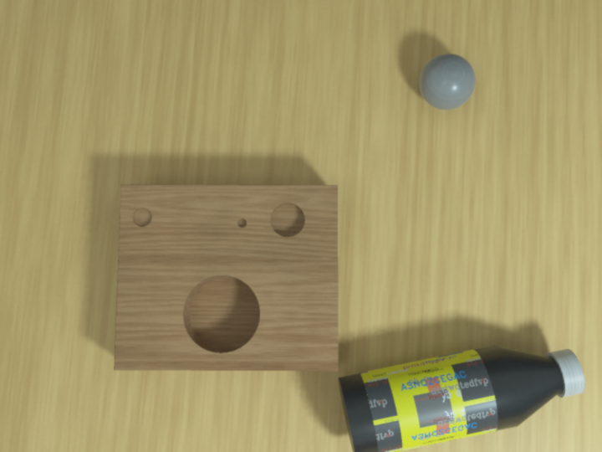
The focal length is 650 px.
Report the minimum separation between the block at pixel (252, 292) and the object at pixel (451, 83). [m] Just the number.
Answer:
0.09
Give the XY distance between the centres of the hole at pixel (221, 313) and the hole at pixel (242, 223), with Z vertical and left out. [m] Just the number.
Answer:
0.06
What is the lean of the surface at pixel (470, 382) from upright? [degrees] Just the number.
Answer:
68
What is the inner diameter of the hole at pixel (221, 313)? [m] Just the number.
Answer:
0.05
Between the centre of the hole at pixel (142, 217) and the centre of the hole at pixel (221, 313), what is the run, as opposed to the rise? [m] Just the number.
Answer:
0.08
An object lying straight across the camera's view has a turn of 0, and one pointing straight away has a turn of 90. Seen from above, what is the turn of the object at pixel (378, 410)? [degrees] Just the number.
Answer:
11
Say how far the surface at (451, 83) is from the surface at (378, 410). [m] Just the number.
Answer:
0.22
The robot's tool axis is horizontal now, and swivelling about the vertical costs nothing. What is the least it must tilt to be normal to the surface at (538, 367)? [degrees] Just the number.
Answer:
51
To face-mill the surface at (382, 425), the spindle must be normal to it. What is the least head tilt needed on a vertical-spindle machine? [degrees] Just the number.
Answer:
9
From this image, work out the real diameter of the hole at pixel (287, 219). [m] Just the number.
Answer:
0.02
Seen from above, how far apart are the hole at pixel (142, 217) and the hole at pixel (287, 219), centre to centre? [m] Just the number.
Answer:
0.10
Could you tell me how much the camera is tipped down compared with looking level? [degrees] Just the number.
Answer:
83
